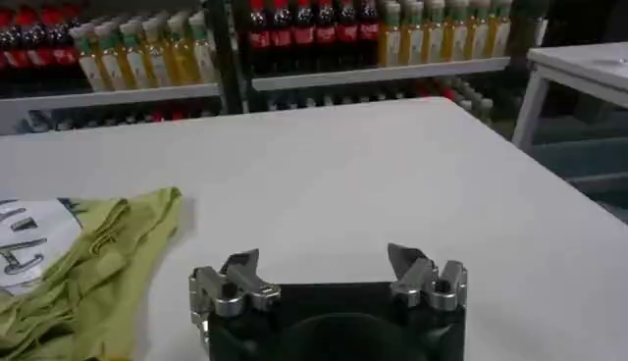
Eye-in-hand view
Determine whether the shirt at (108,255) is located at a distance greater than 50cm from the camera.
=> no
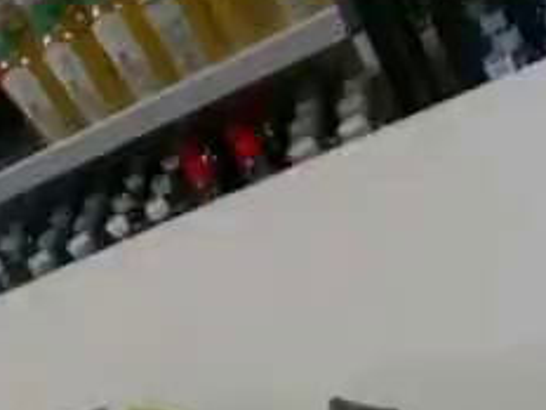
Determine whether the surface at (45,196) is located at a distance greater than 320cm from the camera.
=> no
